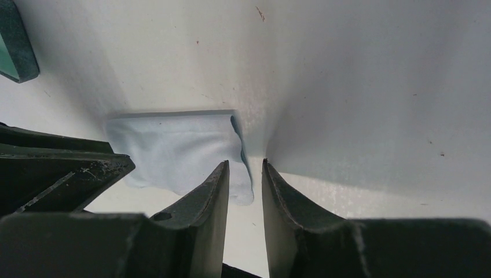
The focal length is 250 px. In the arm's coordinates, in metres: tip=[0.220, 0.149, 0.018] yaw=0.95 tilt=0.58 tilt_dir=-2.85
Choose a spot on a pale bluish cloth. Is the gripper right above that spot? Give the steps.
Pale bluish cloth: at (176, 144)
Where the gripper would land: (252, 158)
Error right in the image ≈ -0.061 m
Error up in the image ≈ -0.006 m (as if seen from straight overhead; perspective puts the point's pixel above the landing spot)
Image right, in the arm's axes = (cos(yaw), sin(yaw)) = (cos(0.95), sin(0.95)) = (0.582, 0.813)
Image up, in the arm's axes = (-sin(yaw), cos(yaw)) = (-0.813, 0.582)
Move = error right * image right + error up * image up = -0.061 * (0.582, 0.813) + (-0.006) * (-0.813, 0.582) = (-0.031, -0.053) m
New position = tip + move = (0.220, 0.149) + (-0.031, -0.053) = (0.189, 0.096) m
Length of the move = sqrt((-0.031)^2 + (-0.053)^2) = 0.061 m
Lined up (within 0.02 m)? 0.061 >= 0.02, so no
